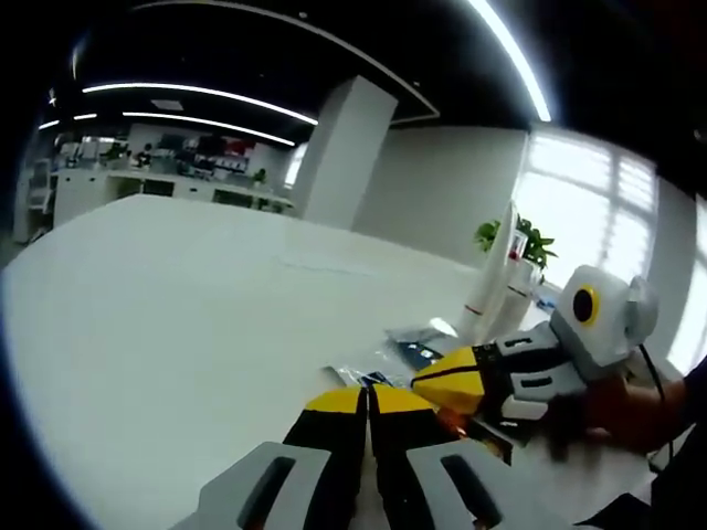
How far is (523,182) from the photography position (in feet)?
6.495

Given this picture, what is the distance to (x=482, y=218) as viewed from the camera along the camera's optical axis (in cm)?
234.6

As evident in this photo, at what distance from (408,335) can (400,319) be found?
5.4cm

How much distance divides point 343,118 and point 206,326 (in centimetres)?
285.0

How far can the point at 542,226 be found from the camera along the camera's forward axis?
1829 millimetres

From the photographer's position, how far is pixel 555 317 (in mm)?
144

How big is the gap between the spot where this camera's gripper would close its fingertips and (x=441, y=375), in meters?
0.062

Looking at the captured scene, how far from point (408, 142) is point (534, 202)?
7.263ft

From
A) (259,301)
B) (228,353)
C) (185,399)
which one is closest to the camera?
(185,399)

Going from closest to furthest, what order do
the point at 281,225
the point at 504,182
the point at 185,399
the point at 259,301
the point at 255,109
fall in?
the point at 185,399 → the point at 259,301 → the point at 281,225 → the point at 504,182 → the point at 255,109

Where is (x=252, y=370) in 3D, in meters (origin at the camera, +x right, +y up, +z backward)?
(-0.068, -0.055, -0.123)

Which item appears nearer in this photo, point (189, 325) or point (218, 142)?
point (189, 325)

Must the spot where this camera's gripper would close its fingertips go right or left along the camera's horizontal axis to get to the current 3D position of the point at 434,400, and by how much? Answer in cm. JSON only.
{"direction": "right", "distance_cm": 4.9}

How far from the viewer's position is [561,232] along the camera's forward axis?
5.480ft

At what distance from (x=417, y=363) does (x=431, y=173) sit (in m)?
3.222

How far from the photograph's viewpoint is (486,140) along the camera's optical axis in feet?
7.431

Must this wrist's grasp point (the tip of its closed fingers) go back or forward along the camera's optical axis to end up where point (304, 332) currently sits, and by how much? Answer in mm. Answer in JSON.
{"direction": "forward", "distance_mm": 59}

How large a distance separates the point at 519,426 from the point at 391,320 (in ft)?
0.587

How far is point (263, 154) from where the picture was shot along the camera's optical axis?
450.1 cm

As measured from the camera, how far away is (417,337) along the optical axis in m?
0.224

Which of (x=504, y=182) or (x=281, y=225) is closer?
(x=281, y=225)

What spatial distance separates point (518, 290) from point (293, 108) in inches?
189.76

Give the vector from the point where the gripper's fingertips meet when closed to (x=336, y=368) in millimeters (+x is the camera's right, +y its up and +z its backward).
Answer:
(-17, -10, -27)

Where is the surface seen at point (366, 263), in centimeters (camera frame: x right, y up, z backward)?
(0.3, 3.6, -52.1)

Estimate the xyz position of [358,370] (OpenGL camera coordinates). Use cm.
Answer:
(-0.4, -6.3, -15.6)

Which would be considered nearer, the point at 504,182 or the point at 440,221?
the point at 504,182

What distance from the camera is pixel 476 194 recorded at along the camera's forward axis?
239.6 centimetres
